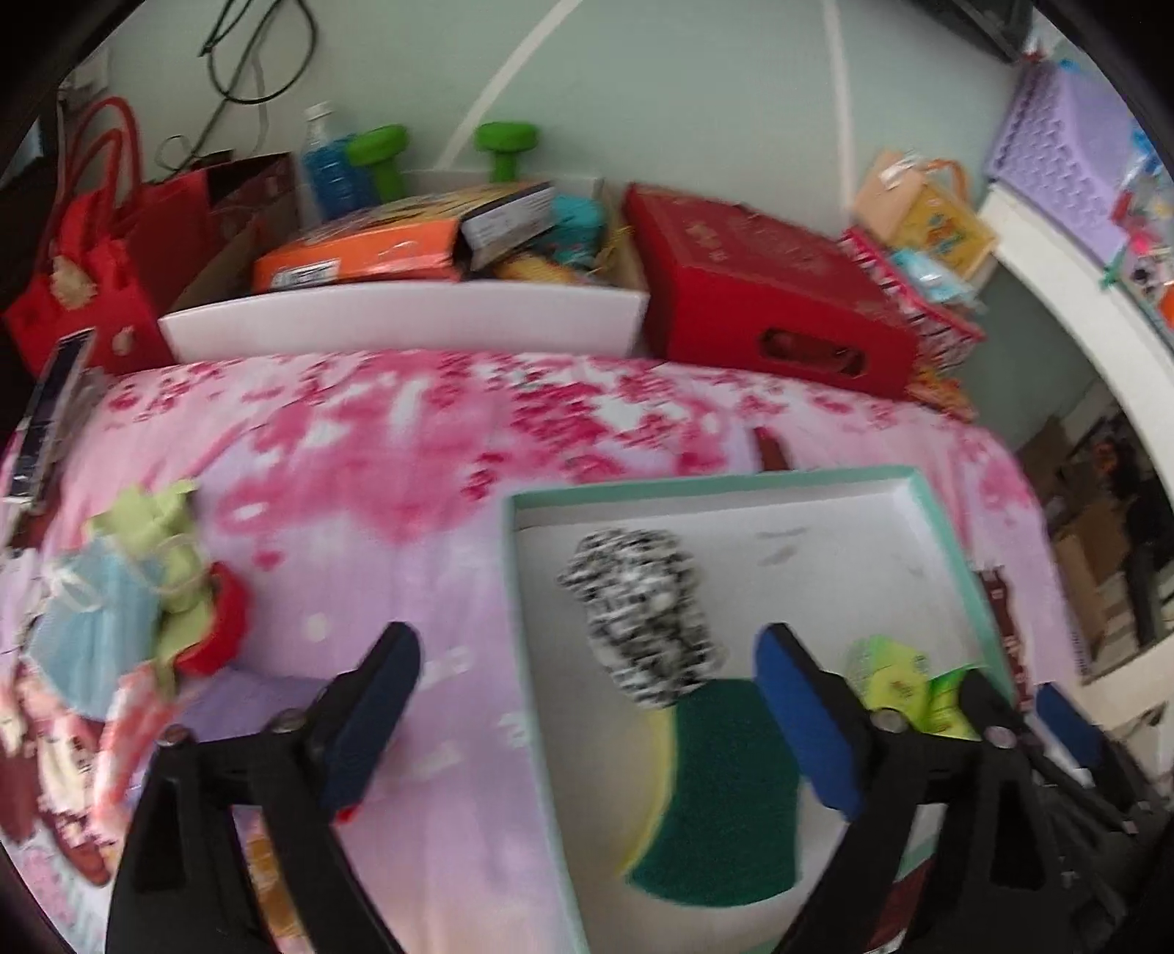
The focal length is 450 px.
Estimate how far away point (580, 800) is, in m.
0.158
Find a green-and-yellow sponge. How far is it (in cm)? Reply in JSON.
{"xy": [723, 797], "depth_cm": 14.0}
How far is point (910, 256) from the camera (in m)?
0.406
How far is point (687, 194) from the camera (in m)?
0.468
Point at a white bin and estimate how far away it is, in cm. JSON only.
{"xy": [412, 316], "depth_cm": 28.2}
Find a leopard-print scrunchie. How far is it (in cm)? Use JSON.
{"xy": [643, 615], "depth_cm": 14.8}
